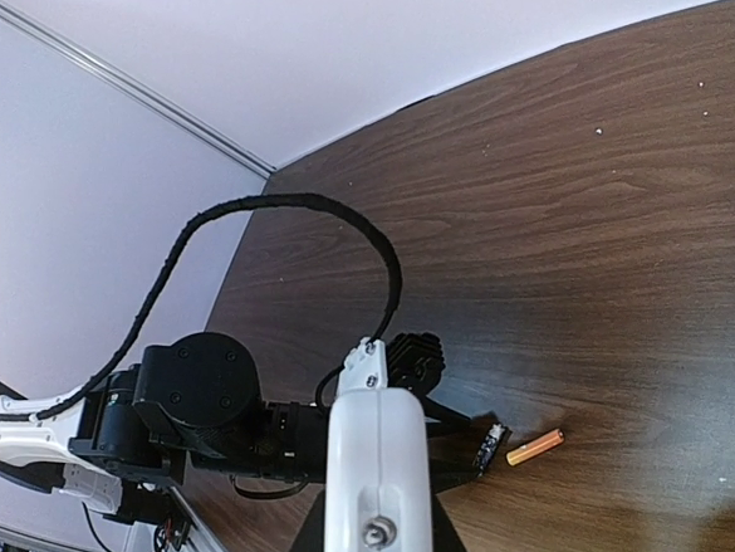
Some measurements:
In camera coordinates, the remote located at x=489, y=449 has a depth of 29 cm.
Seen from the camera, the surface at x=331, y=360 lies at a depth of 49 cm.
For the surface at x=499, y=546 versus the surface at x=534, y=1, the deeper object is the surface at x=534, y=1.
Weighing the surface at x=171, y=237 against the surface at x=518, y=532 for camera distance, the nearer is the surface at x=518, y=532.
